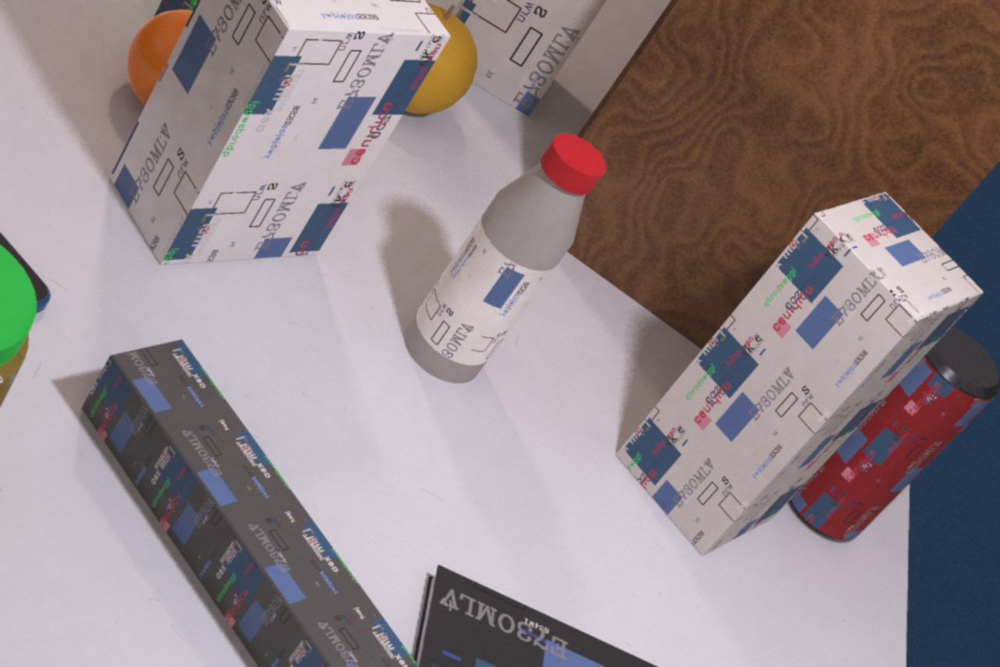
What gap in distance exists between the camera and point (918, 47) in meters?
0.978

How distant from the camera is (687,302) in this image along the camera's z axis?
1.100m

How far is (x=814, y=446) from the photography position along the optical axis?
0.941 m

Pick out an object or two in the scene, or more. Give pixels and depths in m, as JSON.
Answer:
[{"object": "box", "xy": [270, 123], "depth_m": 0.875}, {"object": "bottle", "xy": [503, 262], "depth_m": 0.917}]

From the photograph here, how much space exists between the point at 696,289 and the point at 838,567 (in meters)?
0.186

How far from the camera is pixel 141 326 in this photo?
0.882 meters

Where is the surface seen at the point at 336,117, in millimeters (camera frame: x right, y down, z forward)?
(-80, -106, 900)

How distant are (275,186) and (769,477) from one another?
0.955 ft

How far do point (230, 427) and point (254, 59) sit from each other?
0.173 m

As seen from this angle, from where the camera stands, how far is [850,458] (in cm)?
100.9

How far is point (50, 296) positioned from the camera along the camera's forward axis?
85.5cm

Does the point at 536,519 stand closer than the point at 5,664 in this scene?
No

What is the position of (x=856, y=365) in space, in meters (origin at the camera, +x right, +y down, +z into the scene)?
(0.174, 0.015, 0.891)

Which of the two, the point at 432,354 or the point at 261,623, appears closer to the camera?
the point at 261,623

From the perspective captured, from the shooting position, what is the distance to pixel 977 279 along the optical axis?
3.229 metres

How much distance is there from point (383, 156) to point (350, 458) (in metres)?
0.255

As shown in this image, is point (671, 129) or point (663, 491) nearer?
point (663, 491)

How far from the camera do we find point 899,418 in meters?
0.985
